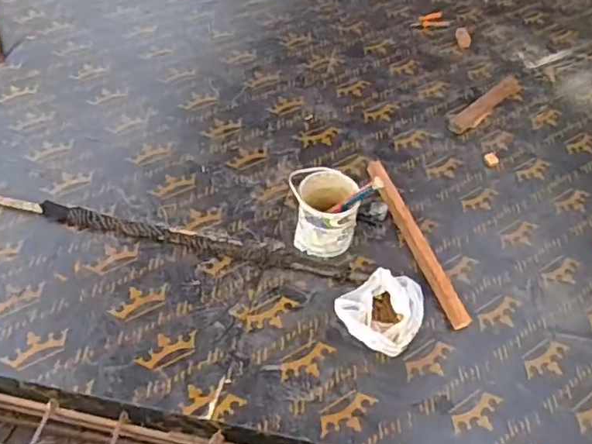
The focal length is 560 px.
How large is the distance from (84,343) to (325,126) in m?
1.158

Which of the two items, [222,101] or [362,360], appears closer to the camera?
[362,360]

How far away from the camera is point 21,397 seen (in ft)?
4.819

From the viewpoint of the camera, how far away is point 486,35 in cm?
268.5

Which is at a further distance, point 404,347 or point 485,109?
point 485,109

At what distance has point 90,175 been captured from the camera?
193.8 cm

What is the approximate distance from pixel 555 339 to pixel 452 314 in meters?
0.306

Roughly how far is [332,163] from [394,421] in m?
0.972

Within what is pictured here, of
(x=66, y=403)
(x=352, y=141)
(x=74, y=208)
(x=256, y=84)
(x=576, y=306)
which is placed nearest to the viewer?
(x=66, y=403)

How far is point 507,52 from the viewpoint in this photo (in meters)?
2.590

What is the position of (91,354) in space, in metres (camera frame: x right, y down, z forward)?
(-0.533, 0.351, 1.492)

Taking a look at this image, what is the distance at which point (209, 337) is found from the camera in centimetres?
153.5

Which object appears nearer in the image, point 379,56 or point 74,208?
point 74,208

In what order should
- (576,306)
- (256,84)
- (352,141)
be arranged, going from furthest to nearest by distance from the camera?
1. (256,84)
2. (352,141)
3. (576,306)

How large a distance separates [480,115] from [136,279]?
147.2cm

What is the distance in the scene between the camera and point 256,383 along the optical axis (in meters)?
1.436

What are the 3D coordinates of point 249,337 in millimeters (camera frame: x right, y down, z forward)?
(-122, 320, 1535)

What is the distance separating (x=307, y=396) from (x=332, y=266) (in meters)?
0.432

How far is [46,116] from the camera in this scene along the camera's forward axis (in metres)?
2.128

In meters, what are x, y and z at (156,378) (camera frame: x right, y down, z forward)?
(-0.353, 0.402, 1.436)

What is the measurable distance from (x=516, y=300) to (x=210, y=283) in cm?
91.9

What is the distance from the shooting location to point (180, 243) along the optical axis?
5.701 ft

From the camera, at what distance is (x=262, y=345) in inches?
59.82
